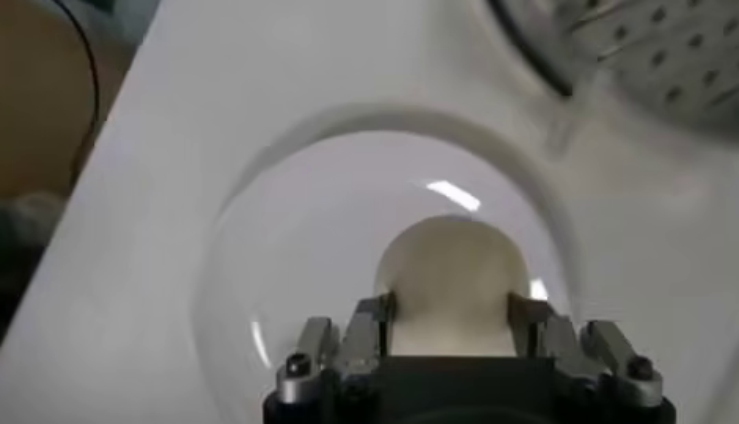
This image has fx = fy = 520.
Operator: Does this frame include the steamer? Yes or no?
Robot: yes
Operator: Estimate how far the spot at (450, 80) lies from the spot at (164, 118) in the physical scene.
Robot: around 237 millimetres
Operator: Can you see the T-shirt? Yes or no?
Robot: no
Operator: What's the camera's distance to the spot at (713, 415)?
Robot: around 458 millimetres
